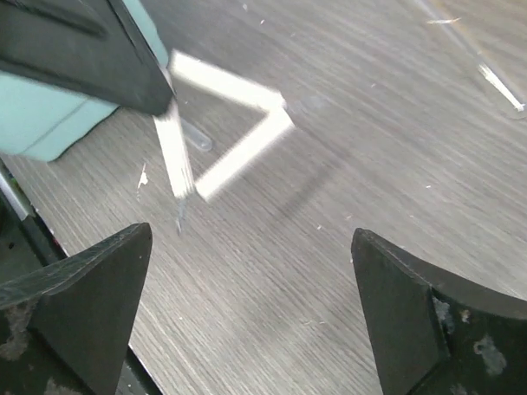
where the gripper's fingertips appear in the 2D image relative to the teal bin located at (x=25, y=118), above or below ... Below.
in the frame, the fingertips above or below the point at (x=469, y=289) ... Above.
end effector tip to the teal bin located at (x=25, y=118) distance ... 10.1 inches.
